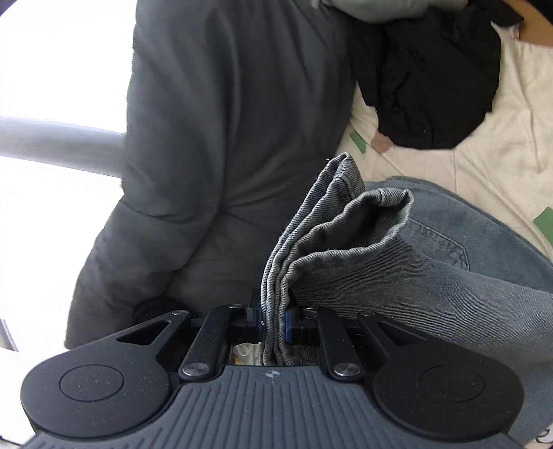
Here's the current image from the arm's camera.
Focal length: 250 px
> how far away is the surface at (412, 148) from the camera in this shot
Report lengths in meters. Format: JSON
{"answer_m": 0.352}
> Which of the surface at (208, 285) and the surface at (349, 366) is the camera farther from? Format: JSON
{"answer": "surface at (208, 285)"}
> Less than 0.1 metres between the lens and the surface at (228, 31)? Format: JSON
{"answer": false}
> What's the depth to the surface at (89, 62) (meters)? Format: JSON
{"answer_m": 0.337}
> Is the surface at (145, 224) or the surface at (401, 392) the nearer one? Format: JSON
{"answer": "surface at (401, 392)"}
